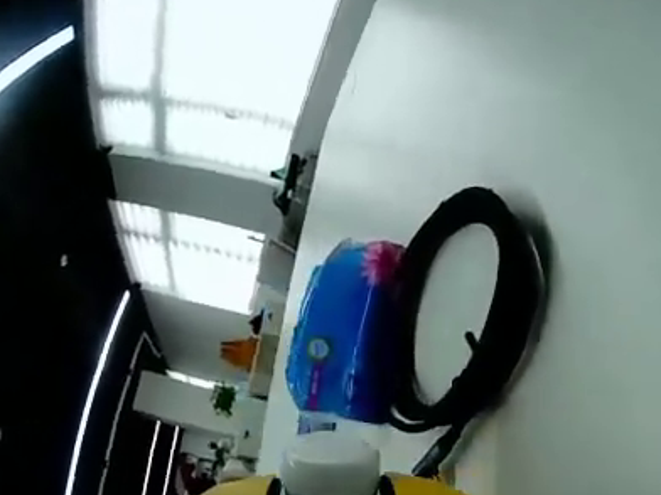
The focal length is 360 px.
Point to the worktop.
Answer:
[646, 221]

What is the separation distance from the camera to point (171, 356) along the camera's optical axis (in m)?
5.25

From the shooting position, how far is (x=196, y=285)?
4273 mm

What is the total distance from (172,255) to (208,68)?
2337mm

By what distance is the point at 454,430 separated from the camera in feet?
0.45

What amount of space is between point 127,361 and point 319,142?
12.958 ft

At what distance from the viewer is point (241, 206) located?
309.1 centimetres

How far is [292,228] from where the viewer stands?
8.971ft

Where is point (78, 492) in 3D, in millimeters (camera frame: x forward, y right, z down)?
(2607, -3001, 2634)

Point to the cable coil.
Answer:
(481, 305)

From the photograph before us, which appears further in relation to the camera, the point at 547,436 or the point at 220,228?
the point at 220,228

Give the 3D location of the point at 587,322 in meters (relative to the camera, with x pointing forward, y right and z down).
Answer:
(0.101, 0.091, 0.022)

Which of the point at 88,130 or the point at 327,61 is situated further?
the point at 88,130

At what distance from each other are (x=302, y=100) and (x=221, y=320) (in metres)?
3.29

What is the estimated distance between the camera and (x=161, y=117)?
2494 mm

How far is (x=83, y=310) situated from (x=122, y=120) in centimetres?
203.3

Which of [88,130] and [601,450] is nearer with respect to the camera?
[601,450]

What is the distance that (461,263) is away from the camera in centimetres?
19.5

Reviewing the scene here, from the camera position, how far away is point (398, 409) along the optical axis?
180mm
